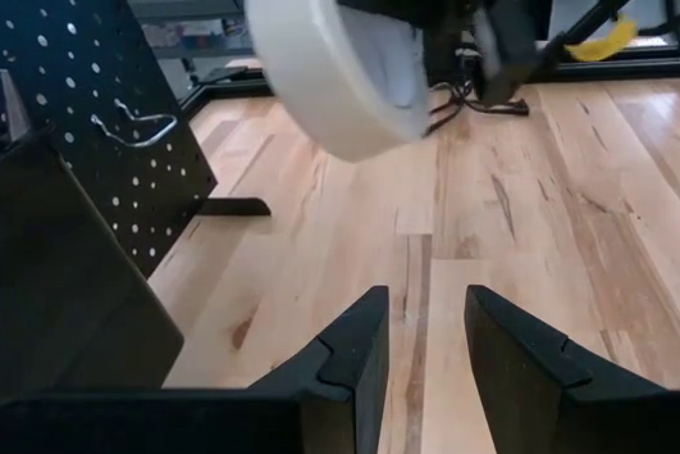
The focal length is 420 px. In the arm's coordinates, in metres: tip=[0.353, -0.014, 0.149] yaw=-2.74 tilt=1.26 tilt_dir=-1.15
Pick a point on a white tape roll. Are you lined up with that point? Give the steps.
White tape roll: pixel (338, 53)
Going straight down, the gripper lands: below the picture
Gap right in the picture ≈ -0.030 m
Gap up in the picture ≈ 0.111 m
Picture right, in the arm's axes = (cos(yaw), sin(yaw)) = (cos(-2.74), sin(-2.74)) = (-0.920, -0.391)
Picture up, in the arm's axes = (-sin(yaw), cos(yaw)) = (0.391, -0.920)
Move = gap right × picture right + gap up × picture up = -0.030 × (-0.920, -0.391) + 0.111 × (0.391, -0.920) = (0.071, -0.090) m
Target = tip + move = (0.353, -0.014) + (0.071, -0.090) = (0.424, -0.104) m
Distance to move = √(0.071² + (-0.090)²) = 0.115 m
Lined up (within 0.02 m)? 0.115 ≥ 0.02, so no
